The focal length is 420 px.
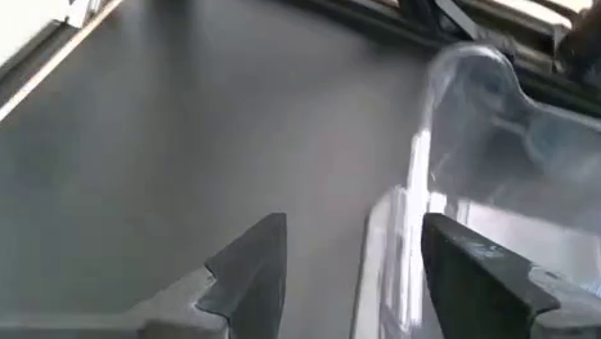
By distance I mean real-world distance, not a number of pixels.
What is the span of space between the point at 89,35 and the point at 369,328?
10.12 inches

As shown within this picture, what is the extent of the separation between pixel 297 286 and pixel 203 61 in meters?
0.17

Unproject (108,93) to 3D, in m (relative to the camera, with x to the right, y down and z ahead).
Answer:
(-0.119, -0.047, 0.263)

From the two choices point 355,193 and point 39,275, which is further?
point 355,193

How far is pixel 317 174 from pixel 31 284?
0.16 meters

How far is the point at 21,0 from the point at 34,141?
0.12 metres

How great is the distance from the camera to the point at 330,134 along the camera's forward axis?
0.903ft

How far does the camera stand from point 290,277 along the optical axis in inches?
8.75

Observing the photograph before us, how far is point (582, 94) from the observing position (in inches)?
12.49

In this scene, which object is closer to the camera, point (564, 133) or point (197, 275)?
point (197, 275)

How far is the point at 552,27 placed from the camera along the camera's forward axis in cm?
34.2

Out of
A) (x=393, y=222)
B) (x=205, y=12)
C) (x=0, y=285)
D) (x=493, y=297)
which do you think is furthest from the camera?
(x=205, y=12)

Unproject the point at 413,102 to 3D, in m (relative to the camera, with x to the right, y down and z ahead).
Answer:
(0.083, -0.049, 0.303)

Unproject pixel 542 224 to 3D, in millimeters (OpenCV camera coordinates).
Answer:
(156, 36, 265)

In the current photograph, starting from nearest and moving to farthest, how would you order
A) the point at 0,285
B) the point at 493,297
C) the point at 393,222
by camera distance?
the point at 493,297 → the point at 0,285 → the point at 393,222

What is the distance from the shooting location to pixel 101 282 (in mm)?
206

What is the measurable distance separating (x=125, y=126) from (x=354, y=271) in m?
0.16

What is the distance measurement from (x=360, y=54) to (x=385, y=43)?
0.091 ft

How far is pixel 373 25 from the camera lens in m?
0.33

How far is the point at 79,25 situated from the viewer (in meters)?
0.28

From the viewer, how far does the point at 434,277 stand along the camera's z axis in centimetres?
9.5

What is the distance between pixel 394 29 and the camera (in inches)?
13.04

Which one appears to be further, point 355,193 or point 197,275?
point 355,193
